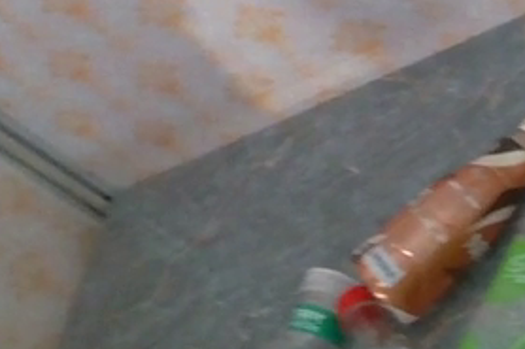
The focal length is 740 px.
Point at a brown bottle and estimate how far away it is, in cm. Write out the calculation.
Position in the image: (435, 238)
Edges: (440, 179), (494, 242)
Size in pixels = √((494 - 440)² + (242 - 179)²) = 83 px
Physical size ≈ 5.3 cm
Depth = focal length × physical size / size in pixels = 740 × 5.3 / 83 = 47.3 cm
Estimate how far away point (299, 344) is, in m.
0.477
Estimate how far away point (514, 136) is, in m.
0.495
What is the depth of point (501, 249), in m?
0.485
